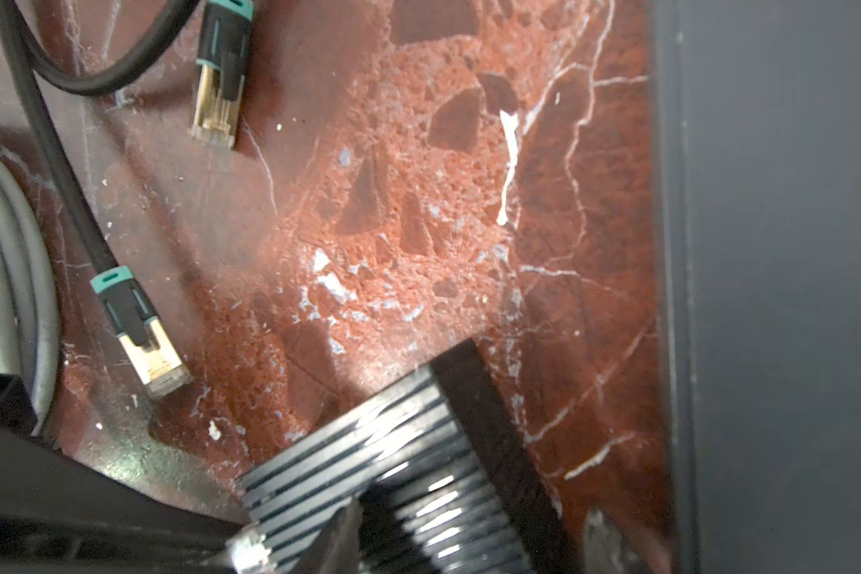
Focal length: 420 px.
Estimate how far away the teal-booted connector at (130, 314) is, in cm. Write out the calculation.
Real size ≈ 4.5 cm
Opposite edges: (106, 270), (172, 390)
Apparent size = √((172 - 106)² + (390 - 270)²) = 137 px
Distance = focal length × real size / apparent size = 420 × 4.5 / 137 = 13.8 cm
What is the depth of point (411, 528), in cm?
9.2
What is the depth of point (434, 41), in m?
0.12
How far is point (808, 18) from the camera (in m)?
0.07
